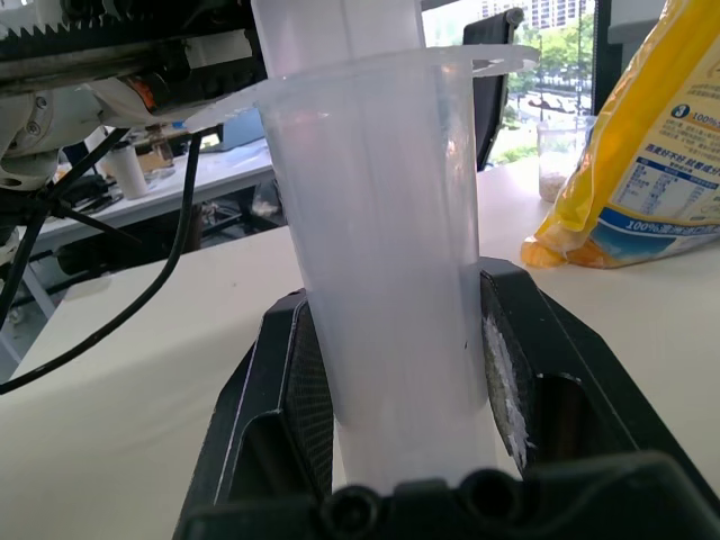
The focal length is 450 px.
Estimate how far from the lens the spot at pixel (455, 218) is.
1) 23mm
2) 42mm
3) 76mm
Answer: 3)
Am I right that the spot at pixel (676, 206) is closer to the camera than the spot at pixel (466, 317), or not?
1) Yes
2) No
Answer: 2)
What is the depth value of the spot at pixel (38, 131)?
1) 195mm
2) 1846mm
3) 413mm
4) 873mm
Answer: 1)
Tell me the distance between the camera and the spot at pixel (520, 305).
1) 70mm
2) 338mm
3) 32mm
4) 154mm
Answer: 1)
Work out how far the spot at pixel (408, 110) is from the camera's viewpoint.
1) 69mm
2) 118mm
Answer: 1)
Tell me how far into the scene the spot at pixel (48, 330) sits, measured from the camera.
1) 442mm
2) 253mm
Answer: 1)
